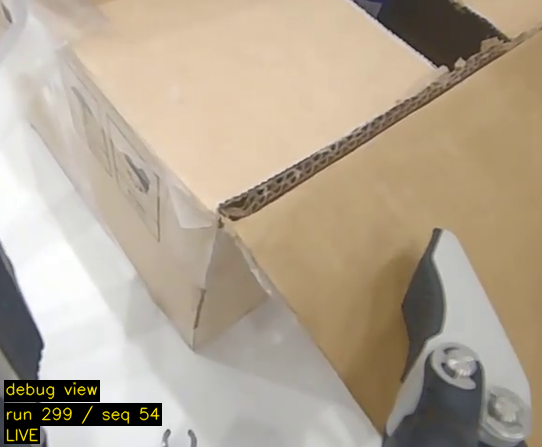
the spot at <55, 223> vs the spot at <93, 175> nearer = the spot at <93, 175>
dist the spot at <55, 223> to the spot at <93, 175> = 8.9 cm
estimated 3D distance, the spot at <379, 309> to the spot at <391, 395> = 2.3 cm
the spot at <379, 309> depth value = 13.1 cm
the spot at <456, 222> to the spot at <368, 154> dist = 3.4 cm
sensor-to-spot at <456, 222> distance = 14.9 cm
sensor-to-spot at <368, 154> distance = 14.6 cm
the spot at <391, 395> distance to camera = 12.4 cm
